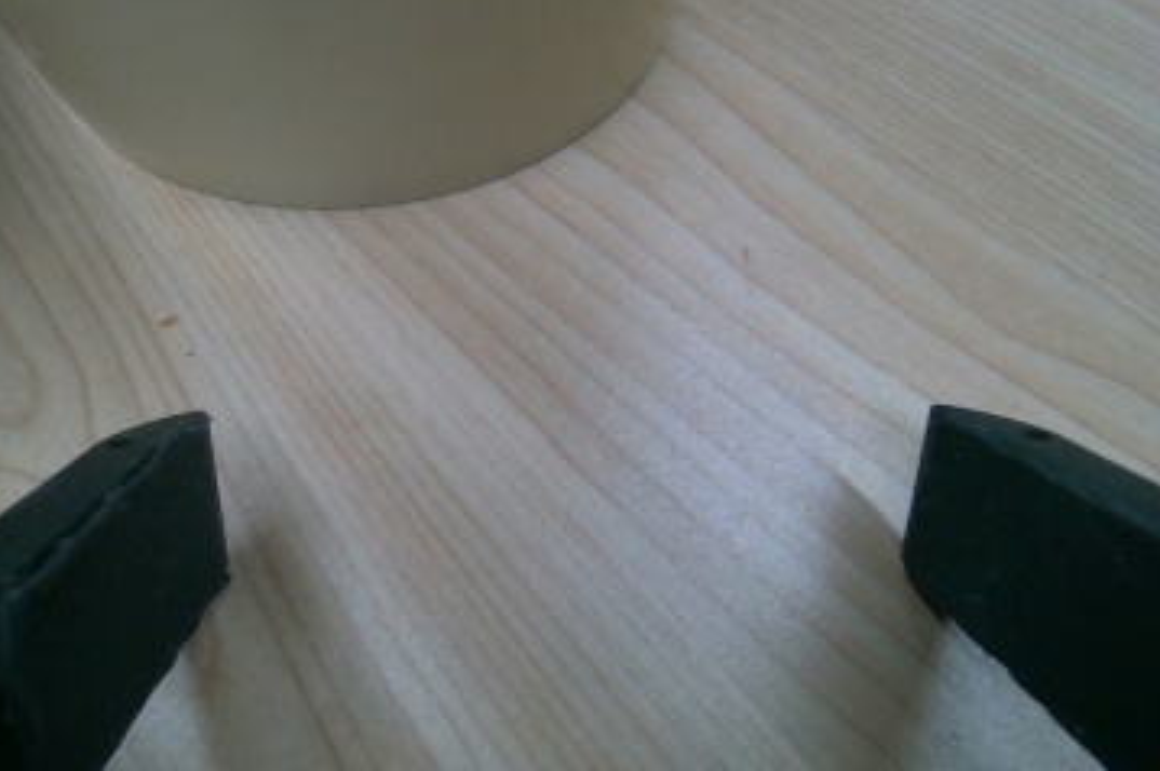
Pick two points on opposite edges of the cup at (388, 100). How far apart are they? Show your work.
Physical size ~ 9.8 cm
Opposite edges: (66, 100), (623, 100)
Size in the image = 623 - 66 = 557 px
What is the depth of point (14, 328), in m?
0.113
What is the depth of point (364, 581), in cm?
9.4
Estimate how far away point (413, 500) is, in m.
0.099
